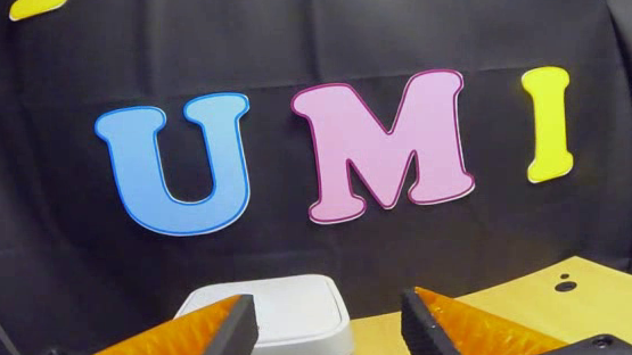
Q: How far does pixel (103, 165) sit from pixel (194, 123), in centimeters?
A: 23.5cm.
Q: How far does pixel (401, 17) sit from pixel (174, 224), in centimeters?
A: 70.6cm.
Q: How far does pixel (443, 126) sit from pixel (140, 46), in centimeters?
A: 67.8cm.
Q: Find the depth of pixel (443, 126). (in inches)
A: 28.9in.
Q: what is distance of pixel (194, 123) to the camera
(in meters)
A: 0.694m.
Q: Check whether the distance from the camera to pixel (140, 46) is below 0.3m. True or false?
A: False.
